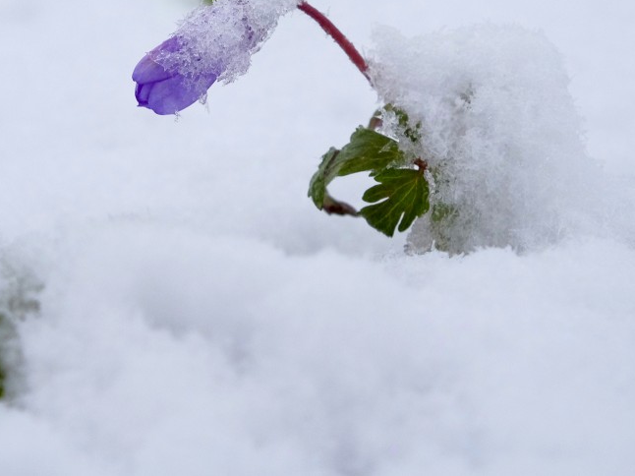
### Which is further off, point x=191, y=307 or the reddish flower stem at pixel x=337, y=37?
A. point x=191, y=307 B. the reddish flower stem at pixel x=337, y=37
B

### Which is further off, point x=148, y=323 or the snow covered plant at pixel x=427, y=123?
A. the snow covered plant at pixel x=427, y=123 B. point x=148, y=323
A

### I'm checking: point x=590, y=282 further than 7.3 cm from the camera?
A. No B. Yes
B

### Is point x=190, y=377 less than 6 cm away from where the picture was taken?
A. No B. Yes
A

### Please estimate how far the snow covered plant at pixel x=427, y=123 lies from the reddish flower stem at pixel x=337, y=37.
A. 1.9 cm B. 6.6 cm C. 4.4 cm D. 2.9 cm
A

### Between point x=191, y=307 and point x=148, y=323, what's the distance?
0.5 cm

